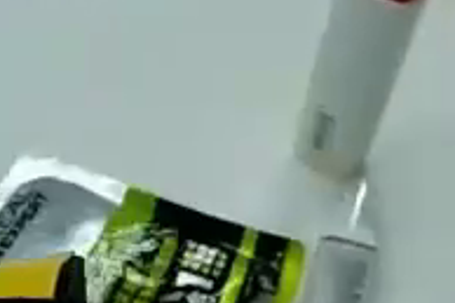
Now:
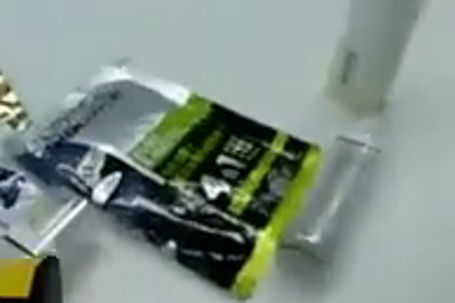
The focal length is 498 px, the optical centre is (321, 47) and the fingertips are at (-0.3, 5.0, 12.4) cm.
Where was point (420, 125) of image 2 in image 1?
[403, 186]
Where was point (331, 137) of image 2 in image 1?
[315, 236]
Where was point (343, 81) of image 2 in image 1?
[316, 145]
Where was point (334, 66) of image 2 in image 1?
[301, 129]
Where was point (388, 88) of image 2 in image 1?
[367, 148]
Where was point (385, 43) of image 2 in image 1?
[365, 100]
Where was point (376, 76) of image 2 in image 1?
[355, 138]
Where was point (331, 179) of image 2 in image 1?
[324, 295]
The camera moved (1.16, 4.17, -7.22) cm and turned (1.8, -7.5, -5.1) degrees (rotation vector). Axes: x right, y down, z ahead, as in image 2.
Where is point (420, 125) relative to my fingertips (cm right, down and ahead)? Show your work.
Match in image 1: (403, 186)
Lens distortion: small
Without the rotation = (403, 186) rotated by (-1.8, 7.5, 5.1) degrees = (459, 217)
Shift in y = 217 − 125 = 92 px
Pixels from centre = 217 − 47 = 170 px
Depth = (focal length × move down − pixels from centre × move ahead) ÷ shift = (498 × 4.17 − 170 × (-7.22)) ÷ 92 = (2076.66 − (-1227.4)) ÷ 92 = 3304.06 ÷ 92 = 35.9 cm
Right of the camera ≈ 7.3 cm
Down from the camera ≈ 5.7 cm
From the fingertips = (right, down, depth) − fingertips = (7.3, 5.7, 35.9) − (-0.3, 5.0, 12.4) = (7.6, 0.7, 23.5) cm
Between the fingers? no
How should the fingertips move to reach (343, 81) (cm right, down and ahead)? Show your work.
Match in image 1: (316, 145)
Lens distortion: small
Without the rotation = (316, 145) rotated by (-1.8, 7.5, 5.1) degrees = (372, 164)
Shift in y = 164 − 81 = 83 px
Pixels from centre = 164 − 47 = 117 px
Depth = (focal length × move down − pixels from centre × move ahead) ÷ shift = (498 × 4.17 − 117 × (-7.22)) ÷ 83 = (2076.66 − (-844.74)) ÷ 83 = 2921.4 ÷ 83 = 35.2 cm
Right of the camera = (x − centre x) × depth ÷ focal length = (343 − 321) × 35.2 ÷ 498 = 1.6 cm
Down from the camera = (y − centre y) × depth ÷ focal length = (81 − 47) × 35.2 ÷ 498 = 2.4 cm
From the fingertips = (right, down, depth) − fingertips = (1.6, 2.4, 35.2) − (-0.3, 5.0, 12.4) = (1.9, -2.6, 22.8) cm
Between the fingers? no
